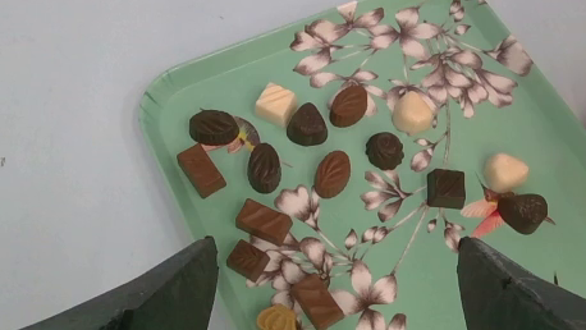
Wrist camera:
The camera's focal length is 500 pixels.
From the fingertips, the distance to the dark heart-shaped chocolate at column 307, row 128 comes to 229 millimeters.
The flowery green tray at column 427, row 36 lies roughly 329 millimeters from the fingertips.
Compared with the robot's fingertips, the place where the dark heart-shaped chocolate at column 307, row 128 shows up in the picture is higher.
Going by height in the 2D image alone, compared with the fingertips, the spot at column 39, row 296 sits lower.
